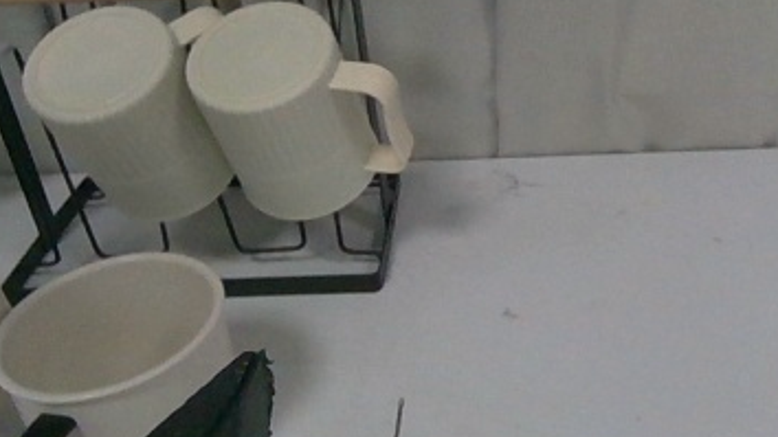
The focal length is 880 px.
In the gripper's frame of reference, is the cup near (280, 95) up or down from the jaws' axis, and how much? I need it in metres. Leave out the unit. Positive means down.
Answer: 0.114
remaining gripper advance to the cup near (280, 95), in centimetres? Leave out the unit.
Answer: 30.4
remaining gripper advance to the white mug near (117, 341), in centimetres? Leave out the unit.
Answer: 23.9
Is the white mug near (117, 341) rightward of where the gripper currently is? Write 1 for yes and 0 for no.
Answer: 0
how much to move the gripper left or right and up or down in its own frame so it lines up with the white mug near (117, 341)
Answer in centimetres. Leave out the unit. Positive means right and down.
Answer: [-20.1, 21.2]
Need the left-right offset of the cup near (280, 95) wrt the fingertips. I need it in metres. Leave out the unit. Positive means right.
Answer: -0.125
